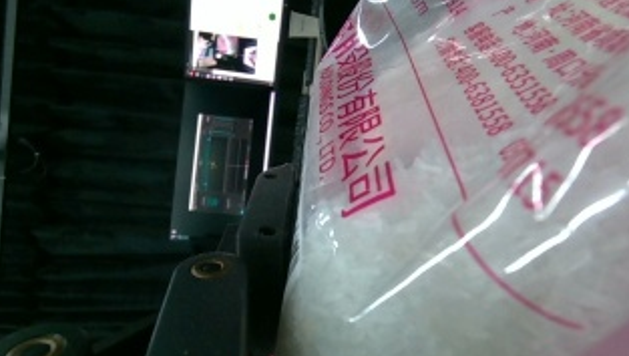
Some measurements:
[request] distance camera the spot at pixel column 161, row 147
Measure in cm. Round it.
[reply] Approx. 209 cm
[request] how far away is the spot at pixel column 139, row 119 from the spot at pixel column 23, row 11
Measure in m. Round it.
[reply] Approx. 0.71 m
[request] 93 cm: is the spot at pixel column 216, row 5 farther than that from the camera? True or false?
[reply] True
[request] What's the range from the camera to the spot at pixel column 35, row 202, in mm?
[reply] Approx. 2089 mm
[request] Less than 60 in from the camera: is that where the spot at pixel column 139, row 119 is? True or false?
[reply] False
